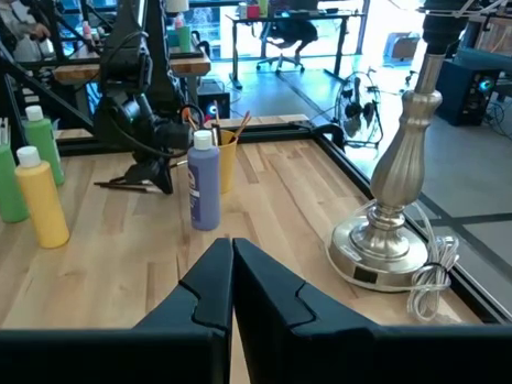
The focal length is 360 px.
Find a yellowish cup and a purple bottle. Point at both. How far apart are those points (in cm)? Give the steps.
Yellowish cup: at (229, 166), depth: about 66.3 cm
Purple bottle: at (204, 165), depth: about 53.1 cm
Offset across the image: about 4.8 cm
Depth offset = 66.3 - 53.1 = 13.2 cm
Distance = sqrt(offset across the image^2 + depth offset^2) = sqrt(4.8^2 + 13.2^2) = 14.0 cm
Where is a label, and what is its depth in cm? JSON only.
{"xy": [195, 196], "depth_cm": 56.8}
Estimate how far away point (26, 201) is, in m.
0.523
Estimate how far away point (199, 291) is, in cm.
7.1
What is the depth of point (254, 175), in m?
0.756
